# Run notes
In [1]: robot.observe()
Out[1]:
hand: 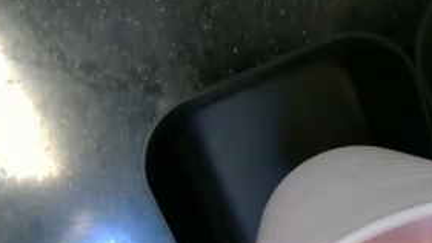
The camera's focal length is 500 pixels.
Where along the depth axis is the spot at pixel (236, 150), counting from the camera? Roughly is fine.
19 centimetres
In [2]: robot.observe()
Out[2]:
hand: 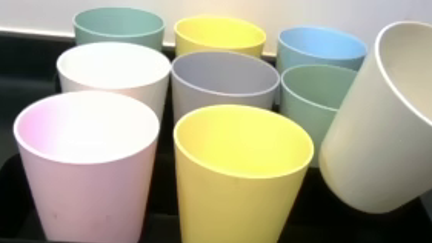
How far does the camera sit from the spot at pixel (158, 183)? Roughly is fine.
34 centimetres
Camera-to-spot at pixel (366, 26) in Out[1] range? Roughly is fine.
19 centimetres
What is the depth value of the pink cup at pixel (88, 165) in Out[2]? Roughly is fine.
24 centimetres
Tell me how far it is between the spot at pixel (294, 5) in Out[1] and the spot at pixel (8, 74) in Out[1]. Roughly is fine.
11 centimetres
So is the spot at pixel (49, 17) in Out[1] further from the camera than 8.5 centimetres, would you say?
Yes
